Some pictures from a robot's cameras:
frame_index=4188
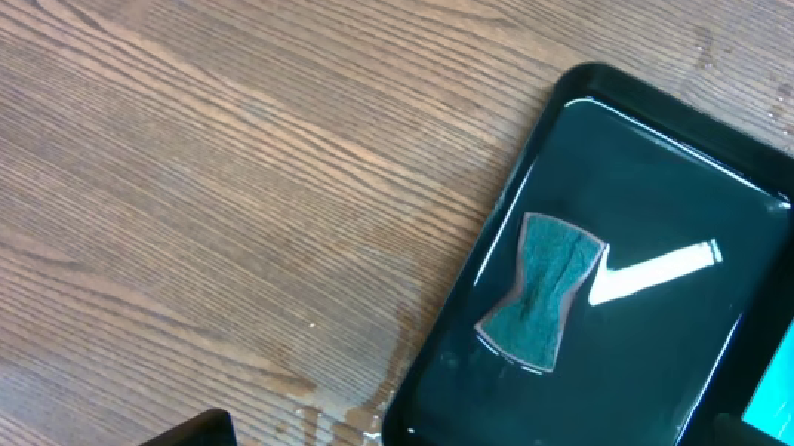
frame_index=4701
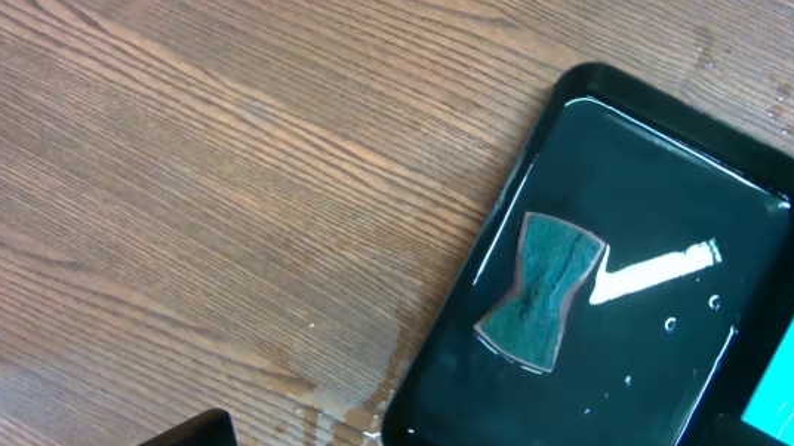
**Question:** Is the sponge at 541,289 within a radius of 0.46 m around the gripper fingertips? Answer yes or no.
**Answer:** yes

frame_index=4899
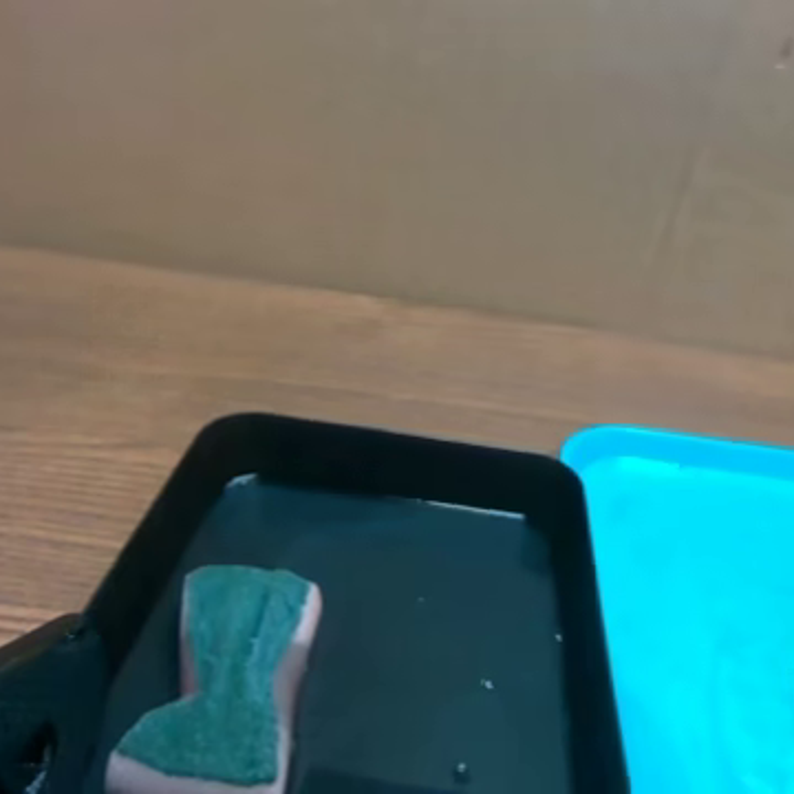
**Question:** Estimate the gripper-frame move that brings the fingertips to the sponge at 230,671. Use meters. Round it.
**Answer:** 0.08 m to the left / 0.12 m down / 0.11 m forward

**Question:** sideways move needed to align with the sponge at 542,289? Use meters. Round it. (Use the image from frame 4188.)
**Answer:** 0.05 m to the right

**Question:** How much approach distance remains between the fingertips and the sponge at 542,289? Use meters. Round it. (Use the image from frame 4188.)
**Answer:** approx. 0.19 m

